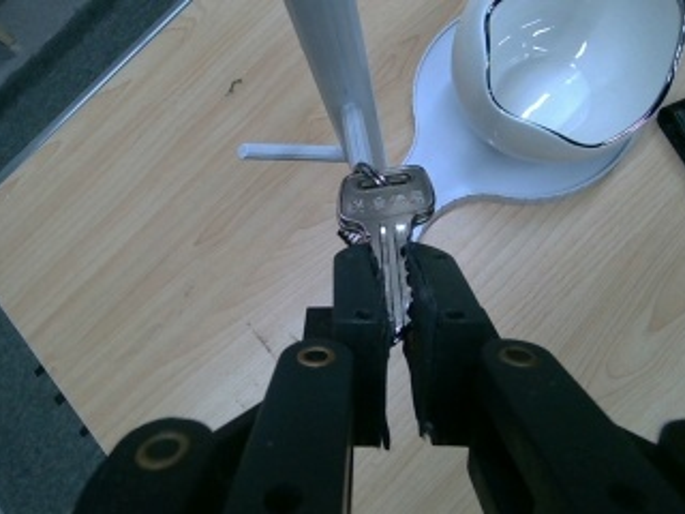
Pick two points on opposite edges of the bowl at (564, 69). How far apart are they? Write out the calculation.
True size ~ 12.9 cm
Edges: (454, 81), (671, 81)
Size in pixels = 671 - 454 = 217 px
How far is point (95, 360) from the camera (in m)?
0.372
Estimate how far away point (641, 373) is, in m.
0.311
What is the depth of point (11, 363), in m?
1.061
